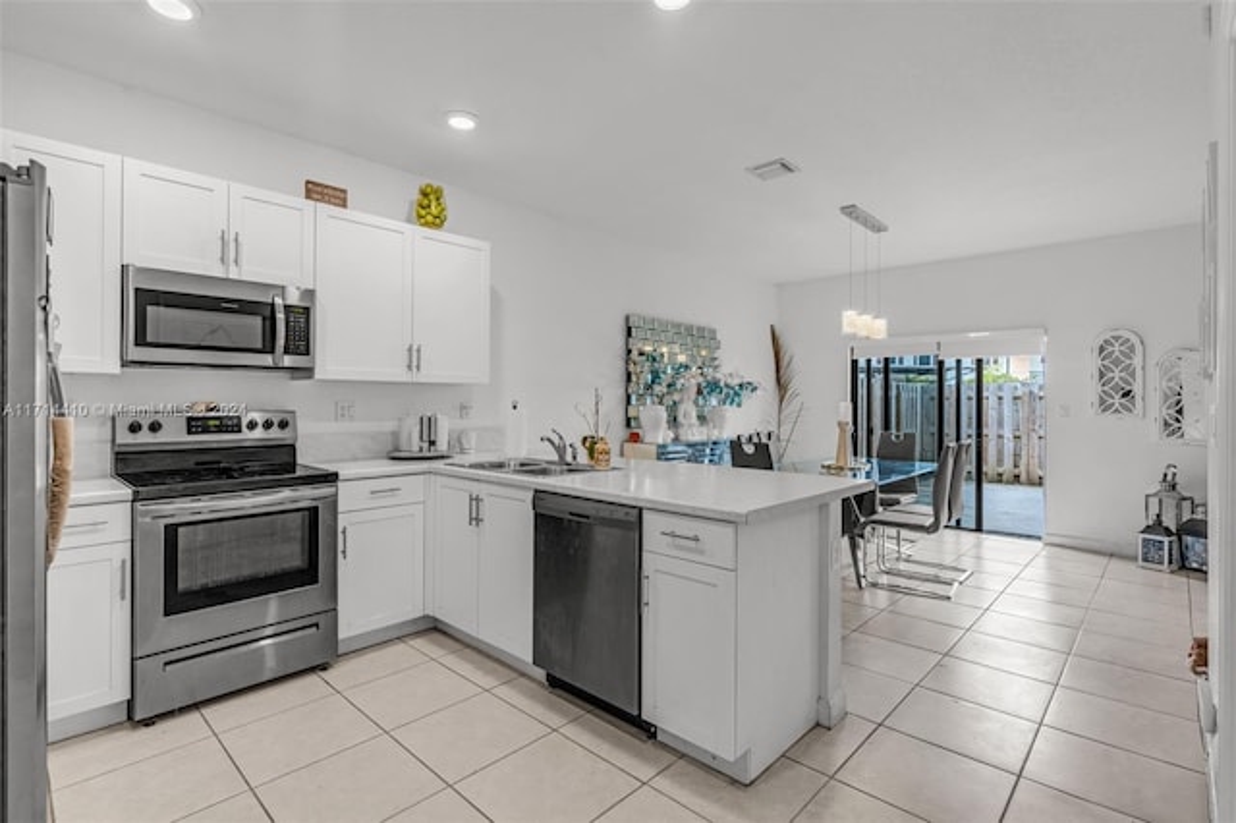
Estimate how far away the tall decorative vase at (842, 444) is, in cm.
405.9
